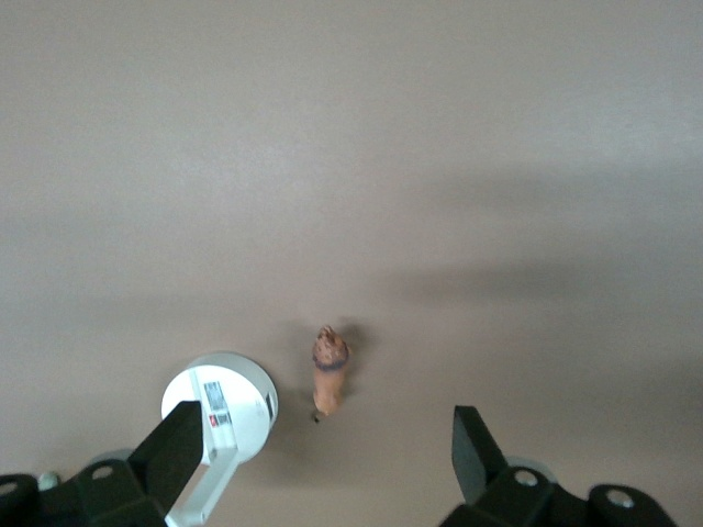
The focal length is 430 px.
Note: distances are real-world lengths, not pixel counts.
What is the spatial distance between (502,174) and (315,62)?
0.206 metres

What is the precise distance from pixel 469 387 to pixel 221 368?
261mm

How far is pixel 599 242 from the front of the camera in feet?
1.351

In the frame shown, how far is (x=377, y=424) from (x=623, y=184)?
1.142ft

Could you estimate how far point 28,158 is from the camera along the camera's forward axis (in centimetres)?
43.8

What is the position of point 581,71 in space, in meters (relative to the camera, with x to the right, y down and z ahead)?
(0.205, -0.178, 0.382)

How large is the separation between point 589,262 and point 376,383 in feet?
0.818

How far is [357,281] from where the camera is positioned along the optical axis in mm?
439

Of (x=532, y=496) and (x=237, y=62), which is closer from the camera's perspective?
(x=532, y=496)

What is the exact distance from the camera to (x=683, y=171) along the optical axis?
0.393 meters

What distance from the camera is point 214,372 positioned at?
44.3 centimetres

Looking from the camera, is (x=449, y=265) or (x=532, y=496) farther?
(x=449, y=265)

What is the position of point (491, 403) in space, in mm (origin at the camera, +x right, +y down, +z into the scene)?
(147, 145, 456)

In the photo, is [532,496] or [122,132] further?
[122,132]

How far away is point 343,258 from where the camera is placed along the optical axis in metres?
0.435

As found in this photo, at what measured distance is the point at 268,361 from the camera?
0.466 m

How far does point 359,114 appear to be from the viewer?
15.92 inches

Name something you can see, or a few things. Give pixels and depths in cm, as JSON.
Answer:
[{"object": "lion statue", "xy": [328, 370], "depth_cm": 38.9}]
